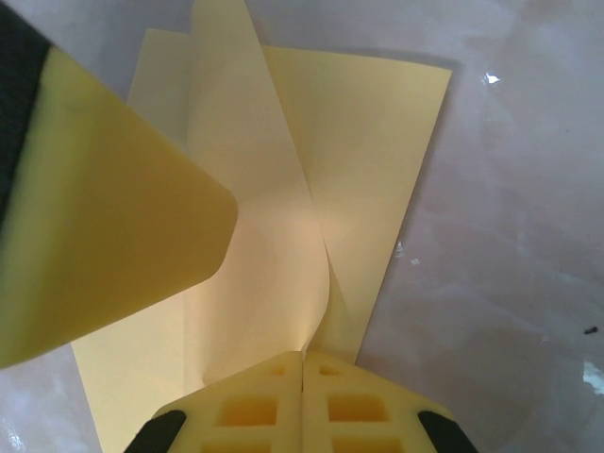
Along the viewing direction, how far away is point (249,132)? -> Its depth is about 10.2 centimetres.
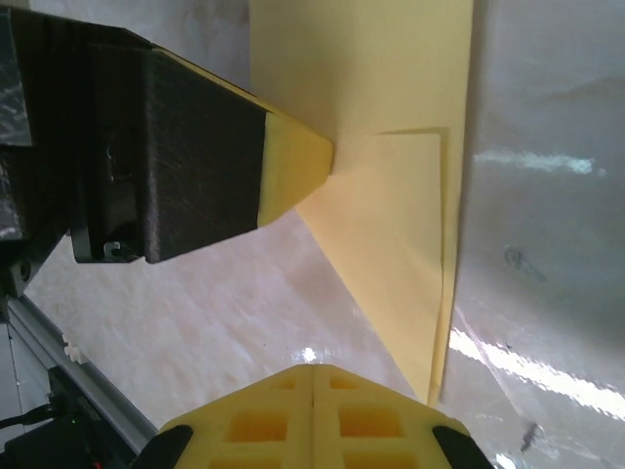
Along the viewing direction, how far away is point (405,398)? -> Its depth is about 7.2 centimetres.
